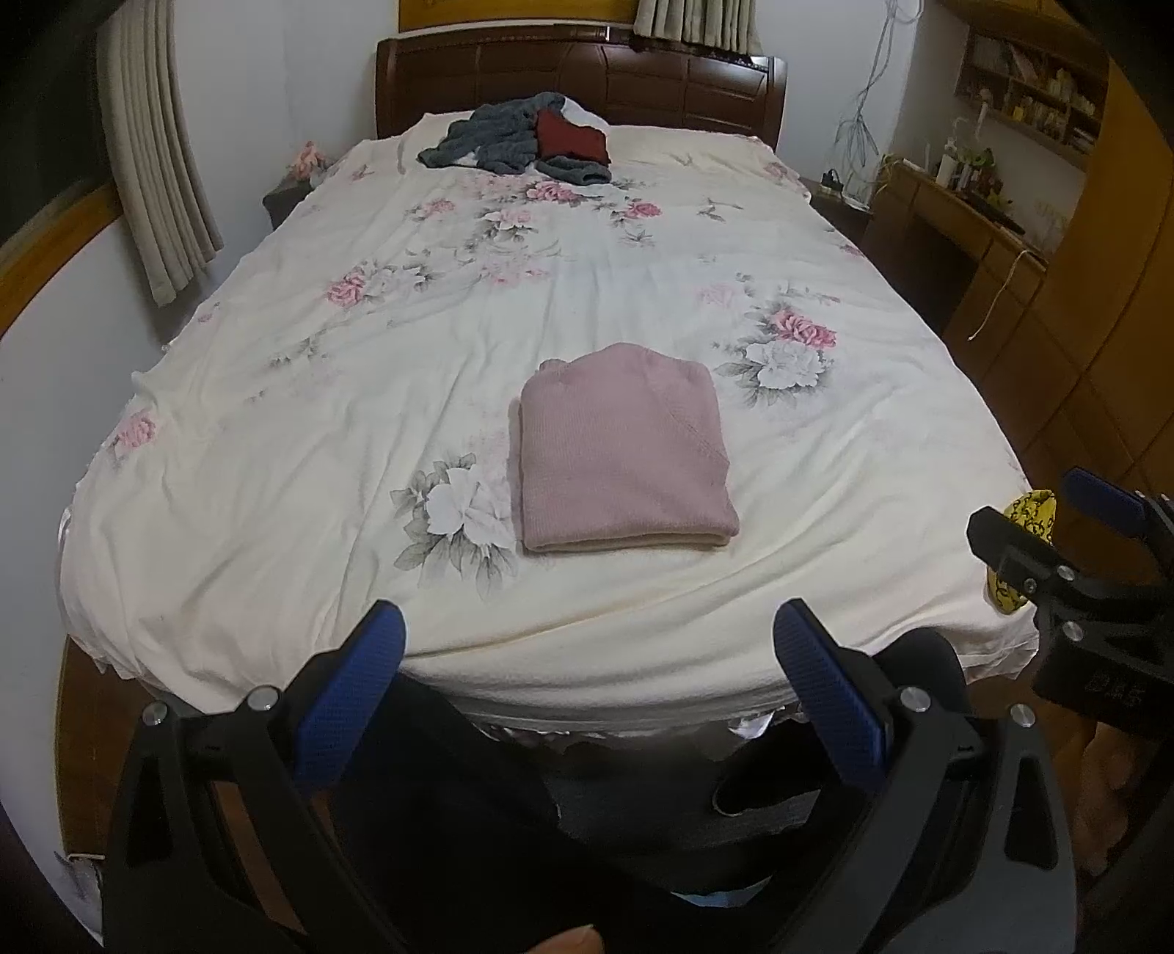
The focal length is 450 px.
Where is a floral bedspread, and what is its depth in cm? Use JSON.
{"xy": [312, 459], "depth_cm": 44.1}
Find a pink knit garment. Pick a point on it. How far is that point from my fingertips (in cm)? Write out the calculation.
Where the fingertips would meet: at (588, 601), depth ≈ 13.1 cm
Pink knit garment: at (625, 461), depth ≈ 48.3 cm
Ahead = object depth - fingertip depth = 48.3 - 13.1 = 35.2 cm
Right of the fingertips ≈ 3.9 cm
Down from the fingertips ≈ -5.8 cm
Total distance = √(ahead² + right² + down²) = √(35.2² + 3.9² + (-5.8)²) = 35.9 cm
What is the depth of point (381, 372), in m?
0.539
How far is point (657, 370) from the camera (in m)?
0.564
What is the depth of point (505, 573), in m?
0.392
